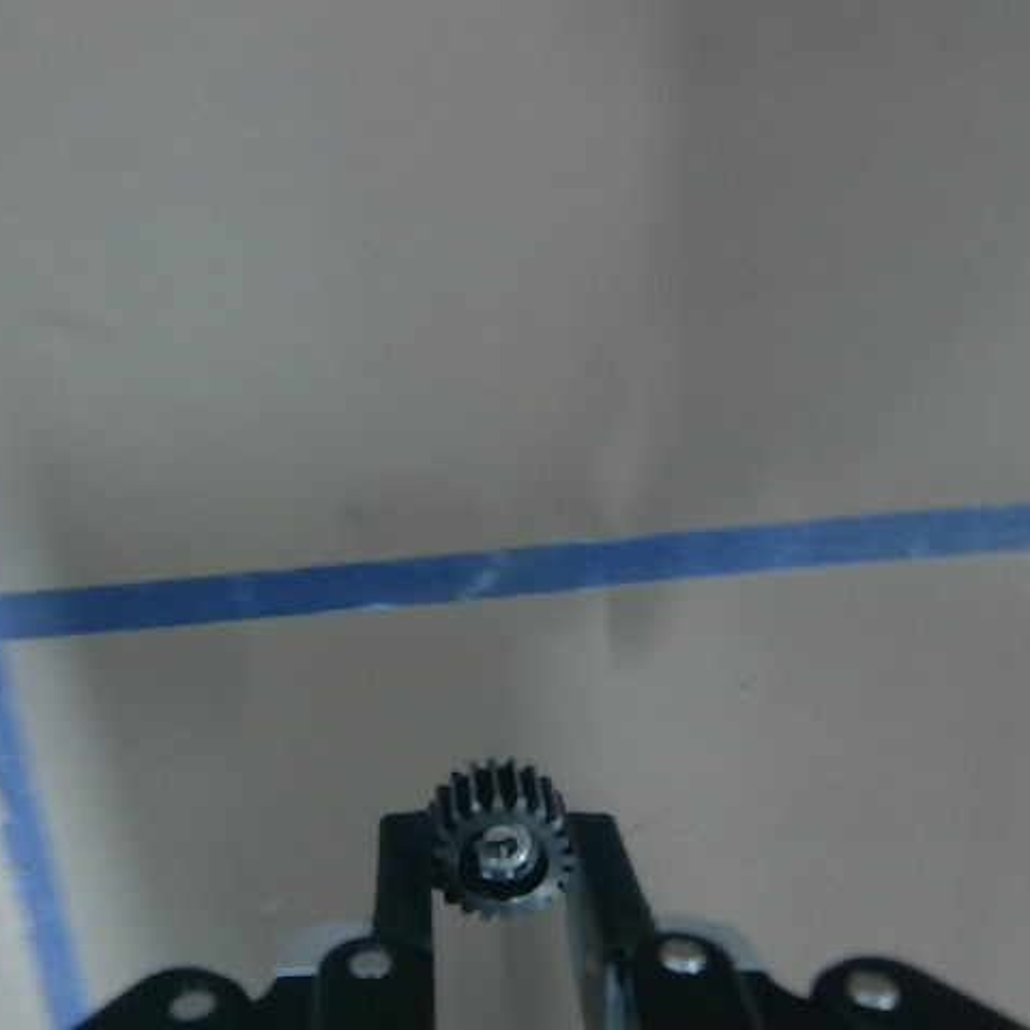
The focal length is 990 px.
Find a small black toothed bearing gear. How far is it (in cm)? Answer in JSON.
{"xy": [503, 848], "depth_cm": 15.2}
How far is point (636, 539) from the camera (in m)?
0.196
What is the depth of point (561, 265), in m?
0.179
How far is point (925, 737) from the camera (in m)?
0.211
